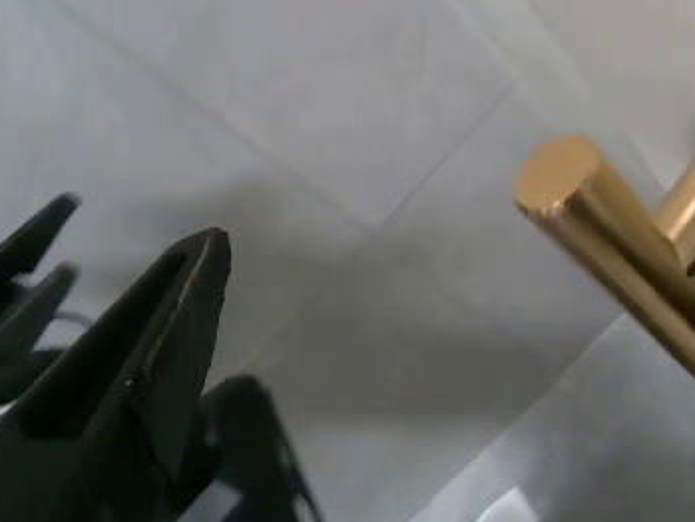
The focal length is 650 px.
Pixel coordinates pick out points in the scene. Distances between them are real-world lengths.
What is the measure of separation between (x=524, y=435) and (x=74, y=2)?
0.71 m

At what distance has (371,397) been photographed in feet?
2.56

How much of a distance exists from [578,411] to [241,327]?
0.44 m

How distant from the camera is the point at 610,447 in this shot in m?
0.76

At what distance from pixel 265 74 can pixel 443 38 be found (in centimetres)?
15.6

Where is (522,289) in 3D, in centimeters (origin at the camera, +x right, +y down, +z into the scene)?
(20.7, 3.4, 74.6)

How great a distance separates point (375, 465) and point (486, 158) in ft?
1.43

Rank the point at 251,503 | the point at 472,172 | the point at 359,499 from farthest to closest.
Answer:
the point at 359,499 → the point at 472,172 → the point at 251,503

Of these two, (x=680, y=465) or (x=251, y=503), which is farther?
(x=680, y=465)

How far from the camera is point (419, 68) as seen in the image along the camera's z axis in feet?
1.87

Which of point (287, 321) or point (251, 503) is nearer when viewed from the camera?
point (251, 503)

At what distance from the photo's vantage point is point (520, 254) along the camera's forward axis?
71.5cm

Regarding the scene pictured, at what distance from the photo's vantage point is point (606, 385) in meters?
0.79

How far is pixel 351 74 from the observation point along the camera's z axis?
22.08 inches

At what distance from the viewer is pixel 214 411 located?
0.54 m

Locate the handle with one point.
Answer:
(652,244)

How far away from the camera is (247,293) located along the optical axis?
659mm

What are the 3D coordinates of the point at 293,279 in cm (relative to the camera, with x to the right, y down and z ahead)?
(-5.2, 1.9, 66.3)
